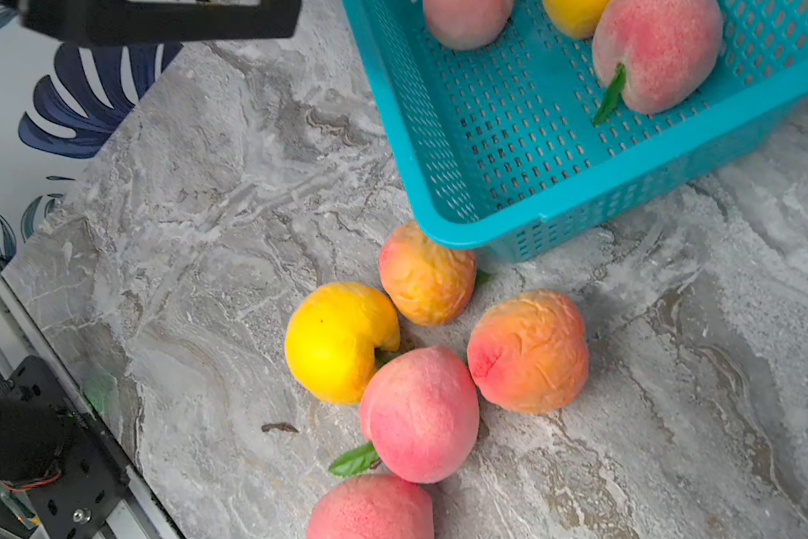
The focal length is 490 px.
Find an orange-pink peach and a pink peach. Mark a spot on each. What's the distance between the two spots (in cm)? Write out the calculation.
Orange-pink peach: at (422, 397), depth ~ 27.6 cm
Pink peach: at (530, 354), depth ~ 27.5 cm
Offset in the image plane ~ 6.4 cm
Depth offset = 27.6 - 27.5 = 0.1 cm
Distance = sqrt(offset in the image plane**2 + depth offset**2) = sqrt(6.4**2 + 0.1**2) = 6.4 cm
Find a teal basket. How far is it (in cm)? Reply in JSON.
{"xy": [515, 177], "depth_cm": 38.9}
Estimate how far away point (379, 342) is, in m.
0.33
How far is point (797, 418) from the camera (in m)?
0.28
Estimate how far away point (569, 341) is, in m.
0.28
